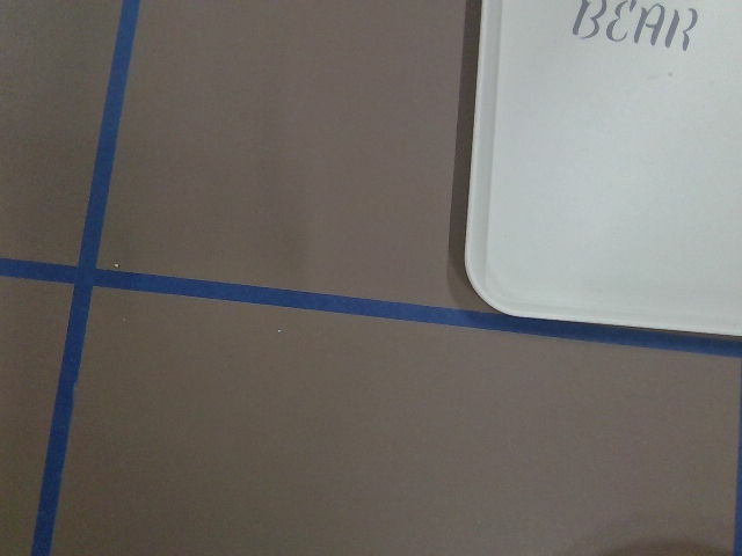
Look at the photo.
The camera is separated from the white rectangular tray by 13.3 inches.
